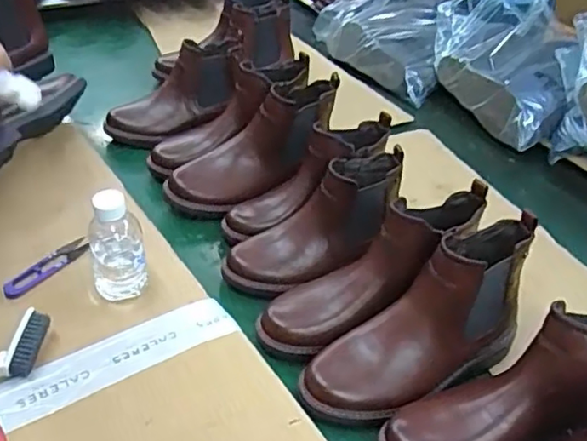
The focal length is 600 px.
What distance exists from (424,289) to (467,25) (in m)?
0.774

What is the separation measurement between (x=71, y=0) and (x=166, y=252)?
883mm

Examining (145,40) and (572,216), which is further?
(145,40)

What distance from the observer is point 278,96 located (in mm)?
838

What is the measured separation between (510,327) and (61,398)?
1.599 ft

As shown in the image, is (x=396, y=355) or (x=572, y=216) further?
(x=572, y=216)

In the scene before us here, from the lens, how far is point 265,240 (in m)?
0.777

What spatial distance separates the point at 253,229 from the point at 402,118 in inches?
18.05

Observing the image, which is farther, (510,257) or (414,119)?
(414,119)

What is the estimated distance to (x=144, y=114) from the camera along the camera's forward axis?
979 mm

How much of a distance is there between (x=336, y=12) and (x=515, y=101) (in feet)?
1.577

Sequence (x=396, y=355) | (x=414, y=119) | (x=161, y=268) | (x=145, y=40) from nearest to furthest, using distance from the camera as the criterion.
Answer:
(x=396, y=355) < (x=161, y=268) < (x=414, y=119) < (x=145, y=40)

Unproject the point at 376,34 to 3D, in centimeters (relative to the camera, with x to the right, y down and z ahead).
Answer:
(17.4, -38.9, 126.3)

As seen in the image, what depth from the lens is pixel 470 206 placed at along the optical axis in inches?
27.40

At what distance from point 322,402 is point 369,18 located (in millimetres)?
936

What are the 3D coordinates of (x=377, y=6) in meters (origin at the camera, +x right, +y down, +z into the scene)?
(0.183, -0.467, 1.316)

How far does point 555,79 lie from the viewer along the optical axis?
3.565 ft

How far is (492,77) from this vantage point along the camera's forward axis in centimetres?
110.4

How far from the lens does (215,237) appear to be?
2.822ft

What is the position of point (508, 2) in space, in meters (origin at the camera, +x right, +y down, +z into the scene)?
(0.439, -0.446, 1.233)

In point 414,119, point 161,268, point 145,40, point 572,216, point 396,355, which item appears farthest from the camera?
point 145,40

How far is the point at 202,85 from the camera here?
96.4 centimetres

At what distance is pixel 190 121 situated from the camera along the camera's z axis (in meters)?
0.983
